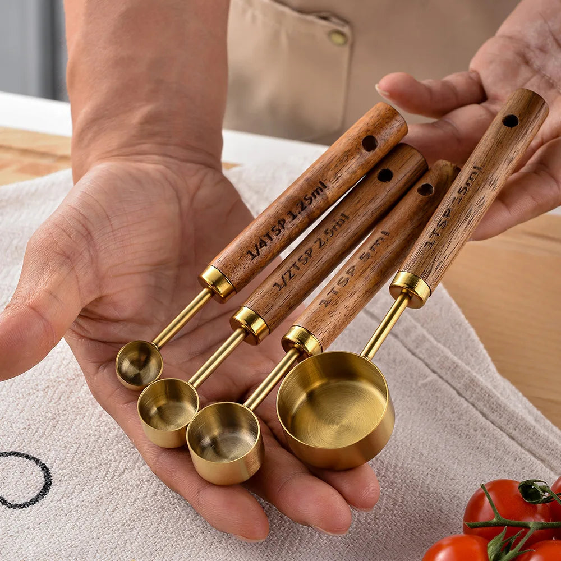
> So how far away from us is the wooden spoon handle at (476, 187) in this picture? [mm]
426mm
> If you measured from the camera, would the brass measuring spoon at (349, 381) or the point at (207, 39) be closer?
the brass measuring spoon at (349, 381)
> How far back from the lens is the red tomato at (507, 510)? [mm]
375mm
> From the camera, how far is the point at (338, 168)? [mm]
435mm
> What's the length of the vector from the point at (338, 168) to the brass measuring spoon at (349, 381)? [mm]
89mm
